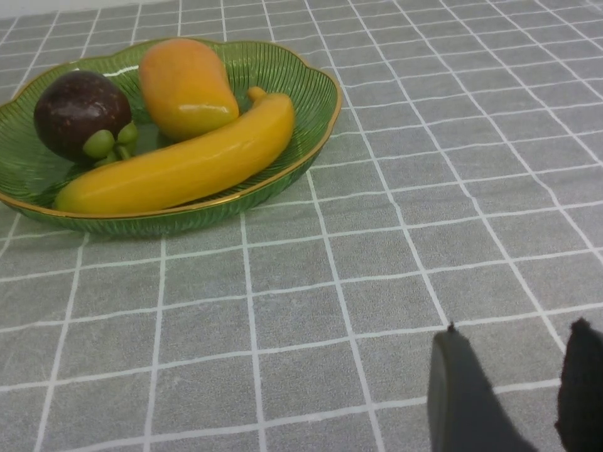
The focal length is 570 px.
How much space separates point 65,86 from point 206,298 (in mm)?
183

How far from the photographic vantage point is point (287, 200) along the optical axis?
14.61 inches

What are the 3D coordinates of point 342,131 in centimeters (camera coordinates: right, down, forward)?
(3.1, -7.2, 43.6)

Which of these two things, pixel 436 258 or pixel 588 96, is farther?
pixel 588 96

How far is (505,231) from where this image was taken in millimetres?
336

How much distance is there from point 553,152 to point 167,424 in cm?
30.8

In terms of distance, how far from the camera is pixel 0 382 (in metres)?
0.27

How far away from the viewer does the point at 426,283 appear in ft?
1.01

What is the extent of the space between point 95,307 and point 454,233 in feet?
0.68

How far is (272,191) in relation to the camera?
13.43 inches

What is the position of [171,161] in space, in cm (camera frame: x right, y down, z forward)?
(-7.9, -3.9, 34.6)

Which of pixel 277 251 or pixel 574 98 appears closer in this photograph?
pixel 277 251

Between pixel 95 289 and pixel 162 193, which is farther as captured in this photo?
pixel 162 193

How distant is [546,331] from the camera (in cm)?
27.8

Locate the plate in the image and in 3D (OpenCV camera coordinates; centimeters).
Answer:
(312, 82), at (0.8, -10.9, 43.4)

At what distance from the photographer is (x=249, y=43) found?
1.552ft

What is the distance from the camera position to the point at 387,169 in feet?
1.29

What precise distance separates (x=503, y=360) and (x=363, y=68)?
32.9 cm
